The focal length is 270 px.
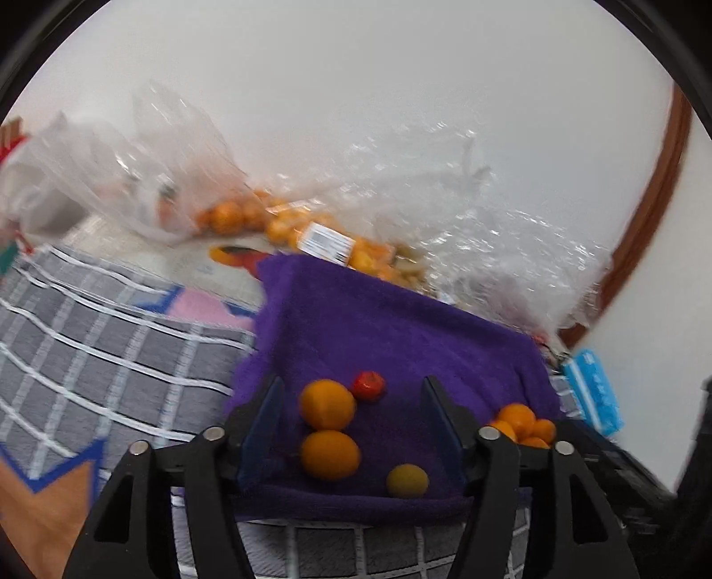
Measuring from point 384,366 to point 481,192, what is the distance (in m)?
0.30

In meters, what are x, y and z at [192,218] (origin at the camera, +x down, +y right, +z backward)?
(-0.093, -0.161, -0.233)

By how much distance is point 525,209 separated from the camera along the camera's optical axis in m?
0.38

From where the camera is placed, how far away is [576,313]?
40.8 centimetres

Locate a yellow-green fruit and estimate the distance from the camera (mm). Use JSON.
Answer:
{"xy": [407, 480], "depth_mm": 137}

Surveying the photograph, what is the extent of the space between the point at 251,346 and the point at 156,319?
0.267 ft

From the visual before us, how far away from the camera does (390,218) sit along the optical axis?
12.49 inches

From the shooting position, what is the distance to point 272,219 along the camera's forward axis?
0.31 meters

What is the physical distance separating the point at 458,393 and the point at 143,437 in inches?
10.21

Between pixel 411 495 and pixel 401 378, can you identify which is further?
pixel 401 378

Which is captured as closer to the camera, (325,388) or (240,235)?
(325,388)

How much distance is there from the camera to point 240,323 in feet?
0.68

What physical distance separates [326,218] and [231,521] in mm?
309

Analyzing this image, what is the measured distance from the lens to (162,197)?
7.69 inches

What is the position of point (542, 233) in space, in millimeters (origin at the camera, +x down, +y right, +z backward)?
(-89, 222, -253)

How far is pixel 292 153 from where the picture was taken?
314mm

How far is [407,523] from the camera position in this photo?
0.13m
